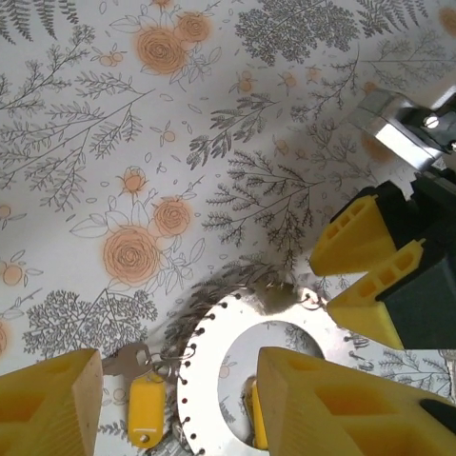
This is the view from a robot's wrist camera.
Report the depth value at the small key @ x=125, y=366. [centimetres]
24.2 cm
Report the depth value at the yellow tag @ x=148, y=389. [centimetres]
23.0 cm
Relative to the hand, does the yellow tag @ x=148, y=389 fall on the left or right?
left
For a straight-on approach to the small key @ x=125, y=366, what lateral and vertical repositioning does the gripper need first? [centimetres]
left 3.4 cm; down 11.5 cm
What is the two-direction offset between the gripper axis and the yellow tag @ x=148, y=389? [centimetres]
left 1.8 cm; down 11.8 cm
